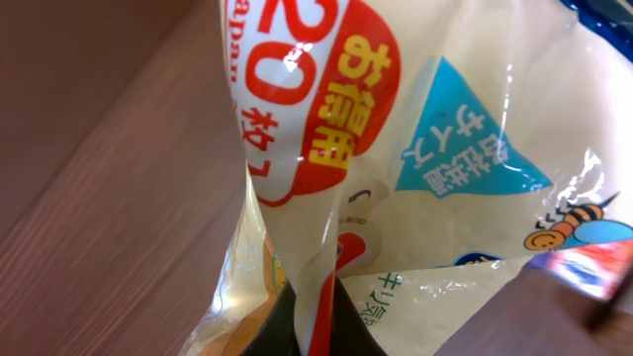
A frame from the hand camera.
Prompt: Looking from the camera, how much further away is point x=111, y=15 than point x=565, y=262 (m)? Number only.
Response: 0.073

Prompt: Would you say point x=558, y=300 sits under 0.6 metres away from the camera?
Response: Yes.

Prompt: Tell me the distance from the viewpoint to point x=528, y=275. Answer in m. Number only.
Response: 0.287

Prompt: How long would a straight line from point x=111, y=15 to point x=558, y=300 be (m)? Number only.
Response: 0.517

